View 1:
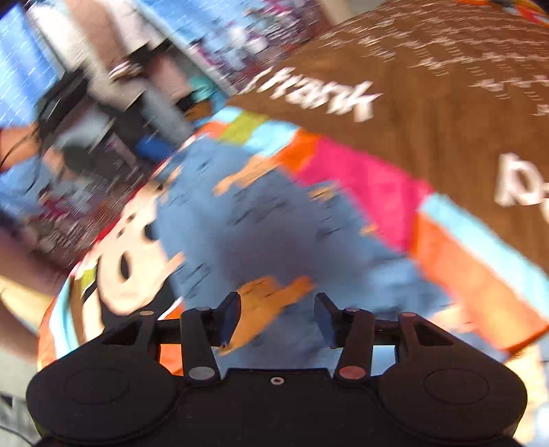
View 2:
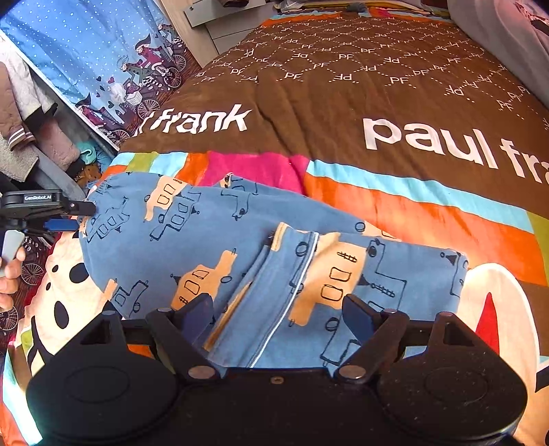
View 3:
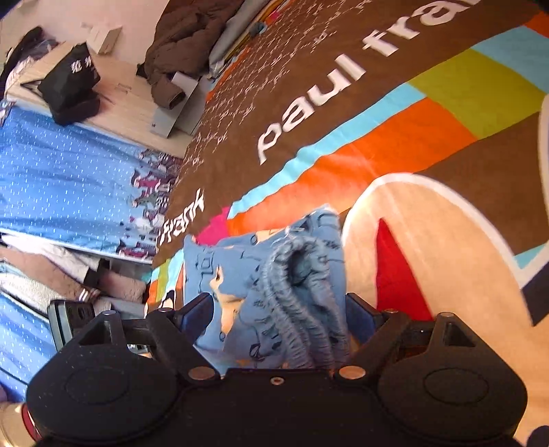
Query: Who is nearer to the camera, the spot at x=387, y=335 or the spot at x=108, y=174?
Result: The spot at x=387, y=335.
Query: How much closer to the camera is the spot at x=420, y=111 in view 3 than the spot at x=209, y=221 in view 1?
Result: 13.9 cm.
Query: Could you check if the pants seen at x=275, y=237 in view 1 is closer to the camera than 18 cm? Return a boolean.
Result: False
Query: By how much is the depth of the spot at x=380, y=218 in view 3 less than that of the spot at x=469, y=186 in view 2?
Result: 6.4 cm.
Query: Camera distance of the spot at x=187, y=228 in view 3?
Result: 49.6 cm.
